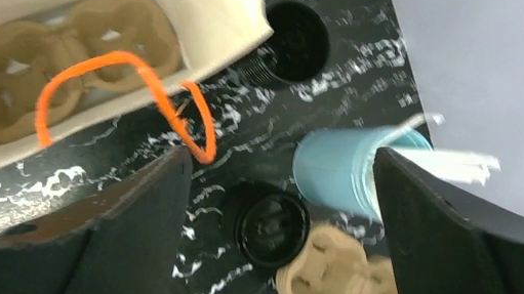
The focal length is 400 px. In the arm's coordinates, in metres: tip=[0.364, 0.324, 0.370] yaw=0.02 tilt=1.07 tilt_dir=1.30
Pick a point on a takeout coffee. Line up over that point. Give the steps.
Takeout coffee: pixel (273, 225)
Going straight down, the gripper lands at: (142, 157)
Offset right in the image ≈ 0.138 m
Offset up in the image ≈ -0.080 m
Image right, in the arm's axes = (cos(yaw), sin(yaw)) = (cos(0.02), sin(0.02)) = (1.000, 0.020)
Image up, in the arm's axes = (-sin(yaw), cos(yaw)) = (-0.020, 1.000)
Move = offset right × image right + offset up × image up = 0.138 × (1.000, 0.020) + (-0.080) × (-0.020, 1.000) = (0.140, -0.077) m
Goal = tip + move = (0.364, 0.324) + (0.140, -0.077) = (0.504, 0.247) m
Distance to move = √(0.140² + (-0.077)²) = 0.160 m
Lined up before the move (within 0.02 m)? 0.160 ≥ 0.02, so no
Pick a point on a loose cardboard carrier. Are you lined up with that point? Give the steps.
Loose cardboard carrier: pixel (338, 289)
Going straight down, the gripper lands at: (142, 157)
Offset right in the image ≈ 0.235 m
Offset up in the image ≈ -0.169 m
Image right, in the arm's axes = (cos(yaw), sin(yaw)) = (cos(0.02), sin(0.02)) = (1.000, 0.020)
Image up, in the arm's axes = (-sin(yaw), cos(yaw)) = (-0.020, 1.000)
Move = offset right × image right + offset up × image up = 0.235 × (1.000, 0.020) + (-0.169) × (-0.020, 1.000) = (0.238, -0.164) m
Goal = tip + move = (0.364, 0.324) + (0.238, -0.164) = (0.602, 0.160) m
Distance to move = √(0.238² + (-0.164)²) = 0.289 m
Lined up (within 0.02 m)? 0.289 ≥ 0.02, so no
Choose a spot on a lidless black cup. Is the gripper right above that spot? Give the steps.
Lidless black cup: pixel (294, 40)
Going straight down, the gripper lands at: (142, 157)
Offset right in the image ≈ 0.152 m
Offset up in the image ≈ 0.133 m
Image right, in the arm's axes = (cos(yaw), sin(yaw)) = (cos(0.02), sin(0.02)) = (1.000, 0.020)
Image up, in the arm's axes = (-sin(yaw), cos(yaw)) = (-0.020, 1.000)
Move = offset right × image right + offset up × image up = 0.152 × (1.000, 0.020) + 0.133 × (-0.020, 1.000) = (0.149, 0.136) m
Goal = tip + move = (0.364, 0.324) + (0.149, 0.136) = (0.513, 0.460) m
Distance to move = √(0.149² + 0.136²) = 0.202 m
Lined up (within 0.02 m)? 0.202 ≥ 0.02, so no
